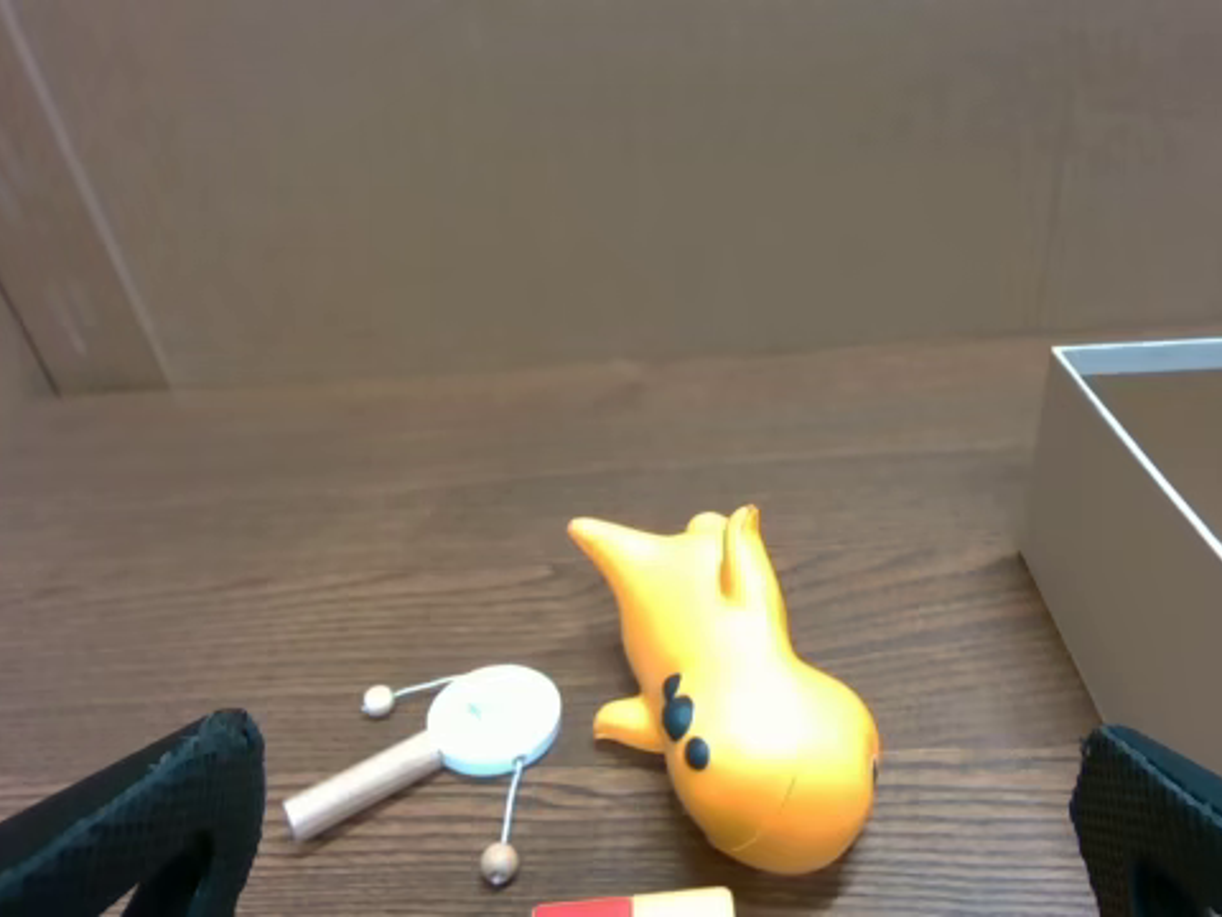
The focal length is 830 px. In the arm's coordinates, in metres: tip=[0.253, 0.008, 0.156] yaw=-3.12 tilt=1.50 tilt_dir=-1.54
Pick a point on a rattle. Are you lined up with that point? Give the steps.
Rattle: pixel (497, 709)
Where the gripper would land if lowered vertically: below the picture
Error right in the picture ≈ -0.080 m
Error up in the picture ≈ 0.158 m
Picture right, in the arm's axes = (cos(yaw), sin(yaw)) = (cos(-3.12), sin(-3.12)) = (-1.000, -0.022)
Picture up, in the arm's axes = (-sin(yaw), cos(yaw)) = (0.022, -1.000)
Move = error right · picture right + error up · picture up = -0.080 · (-1.000, -0.022) + 0.158 · (0.022, -1.000) = (0.083, -0.156) m
New position = tip + move = (0.253, 0.008) + (0.083, -0.156) = (0.336, -0.148) m
Distance to move = √(0.083² + (-0.156)²) = 0.177 m
Lined up (within 0.02 m)? 0.177 ≥ 0.02, so no
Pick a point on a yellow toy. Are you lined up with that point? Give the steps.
Yellow toy: pixel (757, 724)
Where the gripper would land if lowered vertically: below the picture
Error right in the picture ≈ 0.015 m
Error up in the picture ≈ 0.102 m
Picture right, in the arm's axes = (cos(yaw), sin(yaw)) = (cos(-3.12), sin(-3.12)) = (-1.000, -0.022)
Picture up, in the arm's axes = (-sin(yaw), cos(yaw)) = (0.022, -1.000)
Move = error right · picture right + error up · picture up = 0.015 · (-1.000, -0.022) + 0.102 · (0.022, -1.000) = (-0.013, -0.102) m
New position = tip + move = (0.253, 0.008) + (-0.013, -0.102) = (0.240, -0.094) m
Distance to move = √((-0.013)² + (-0.102)²) = 0.103 m
Lined up (within 0.02 m)? 0.103 ≥ 0.02, so no
